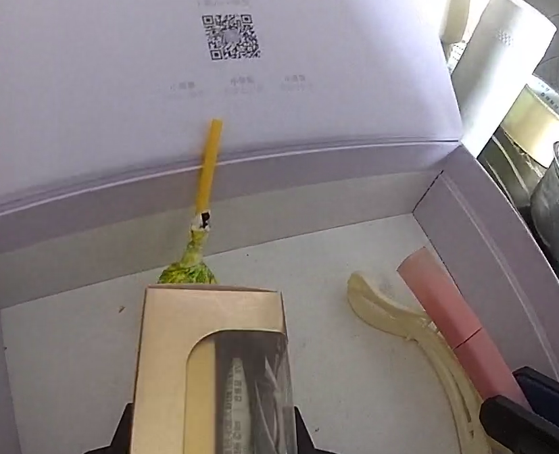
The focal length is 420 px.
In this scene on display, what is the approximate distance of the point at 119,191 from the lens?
12.4 centimetres

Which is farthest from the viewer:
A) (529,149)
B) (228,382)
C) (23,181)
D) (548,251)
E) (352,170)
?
(529,149)

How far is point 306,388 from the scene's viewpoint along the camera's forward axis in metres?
0.150

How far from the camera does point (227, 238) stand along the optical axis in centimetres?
16.9

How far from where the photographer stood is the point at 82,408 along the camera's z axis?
124mm

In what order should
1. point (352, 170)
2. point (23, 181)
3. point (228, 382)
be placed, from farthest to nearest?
1. point (352, 170)
2. point (23, 181)
3. point (228, 382)

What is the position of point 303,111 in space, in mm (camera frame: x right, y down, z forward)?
(9, -42, 148)

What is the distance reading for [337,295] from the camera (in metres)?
0.179

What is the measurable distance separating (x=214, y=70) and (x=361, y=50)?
0.065m

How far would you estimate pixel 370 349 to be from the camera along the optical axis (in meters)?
0.168

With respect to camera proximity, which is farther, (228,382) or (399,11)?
(399,11)

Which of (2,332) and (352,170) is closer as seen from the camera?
(2,332)

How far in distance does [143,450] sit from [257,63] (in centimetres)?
12.6

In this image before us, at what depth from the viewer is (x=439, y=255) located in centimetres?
21.0

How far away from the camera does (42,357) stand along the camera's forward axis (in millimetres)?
131

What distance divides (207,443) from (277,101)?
112 millimetres

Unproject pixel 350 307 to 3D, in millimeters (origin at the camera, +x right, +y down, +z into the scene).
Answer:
(31, 34, 178)

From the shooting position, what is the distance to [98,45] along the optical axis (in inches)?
4.65

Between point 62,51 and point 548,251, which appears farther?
point 548,251

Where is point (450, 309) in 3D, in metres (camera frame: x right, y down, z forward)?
(0.067, 0.029, 0.150)

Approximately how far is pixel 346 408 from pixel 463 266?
0.097 m

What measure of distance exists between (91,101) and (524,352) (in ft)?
0.666

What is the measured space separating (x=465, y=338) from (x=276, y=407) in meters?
0.093
